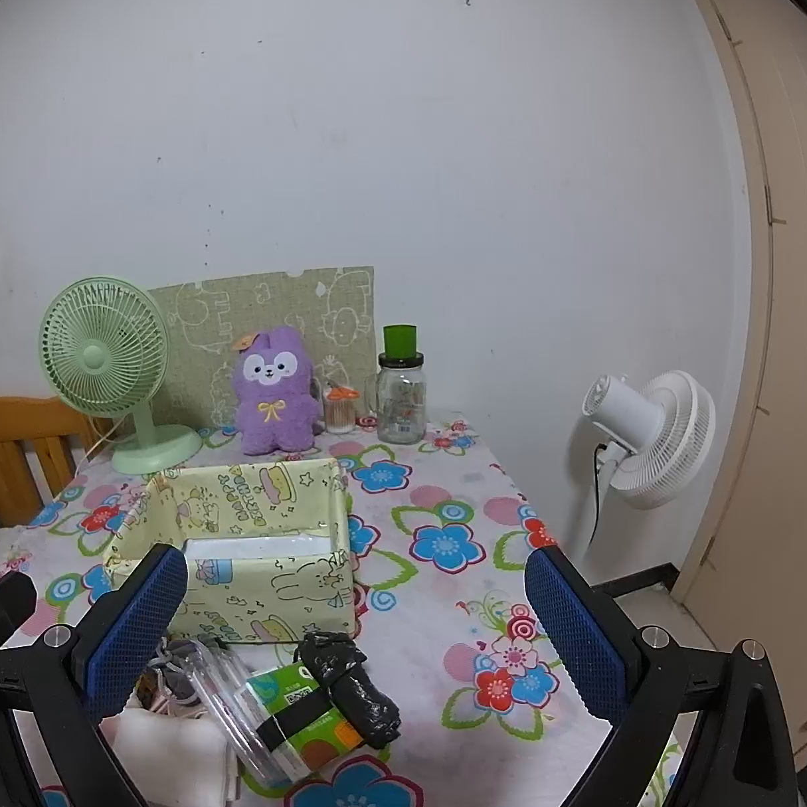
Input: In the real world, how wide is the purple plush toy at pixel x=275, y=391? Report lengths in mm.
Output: 128 mm
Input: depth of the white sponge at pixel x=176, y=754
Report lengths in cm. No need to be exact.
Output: 18 cm
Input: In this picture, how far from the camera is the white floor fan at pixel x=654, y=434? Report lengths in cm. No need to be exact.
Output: 62 cm
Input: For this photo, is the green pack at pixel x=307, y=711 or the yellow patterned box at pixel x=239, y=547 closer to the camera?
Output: the green pack
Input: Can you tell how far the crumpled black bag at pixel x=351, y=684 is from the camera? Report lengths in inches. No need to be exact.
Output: 9 in
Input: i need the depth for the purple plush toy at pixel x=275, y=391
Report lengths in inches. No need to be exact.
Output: 25 in
